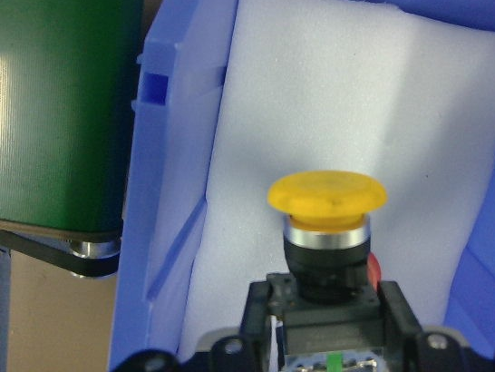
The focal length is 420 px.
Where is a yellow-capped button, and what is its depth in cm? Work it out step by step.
Position in the image: (329, 201)
Edge pixels: (268, 201), (385, 201)
Size in pixels = 385 - 268 = 117 px
Real size ≈ 4.4 cm
Distance = focal length * real size / size in pixels = 420 * 4.4 / 117 = 15.8 cm
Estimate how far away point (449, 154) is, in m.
0.260
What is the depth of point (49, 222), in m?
0.223
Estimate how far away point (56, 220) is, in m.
0.223
